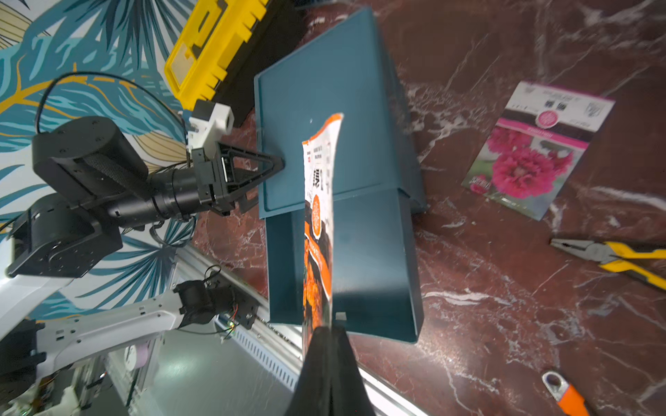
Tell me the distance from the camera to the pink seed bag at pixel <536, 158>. 34.6 centimeters
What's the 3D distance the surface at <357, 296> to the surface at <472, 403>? 25.5 centimeters
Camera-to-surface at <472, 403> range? 35.6 centimeters
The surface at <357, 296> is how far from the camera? 30.6 centimeters
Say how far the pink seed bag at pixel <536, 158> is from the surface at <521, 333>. 23.9 centimeters
